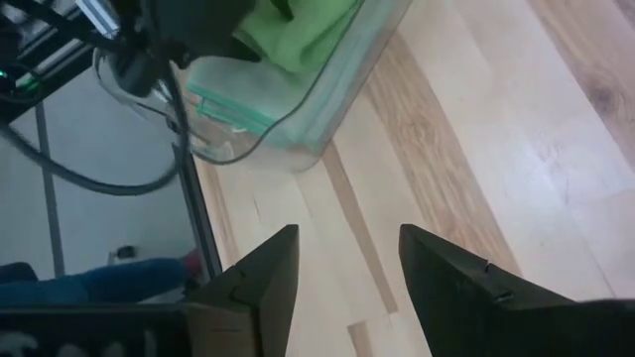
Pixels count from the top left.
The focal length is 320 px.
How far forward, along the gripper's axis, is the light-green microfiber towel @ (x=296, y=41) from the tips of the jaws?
Roughly 180 millimetres.

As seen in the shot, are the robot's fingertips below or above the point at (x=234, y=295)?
In the shot, the robot's fingertips are above the point at (x=234, y=295).

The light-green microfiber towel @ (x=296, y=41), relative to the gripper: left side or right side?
From what I can see, left.

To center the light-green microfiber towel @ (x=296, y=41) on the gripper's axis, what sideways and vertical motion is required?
Go 28 millimetres left and 70 millimetres up.

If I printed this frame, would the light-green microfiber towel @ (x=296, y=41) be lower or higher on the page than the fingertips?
The light-green microfiber towel @ (x=296, y=41) is higher in the frame.

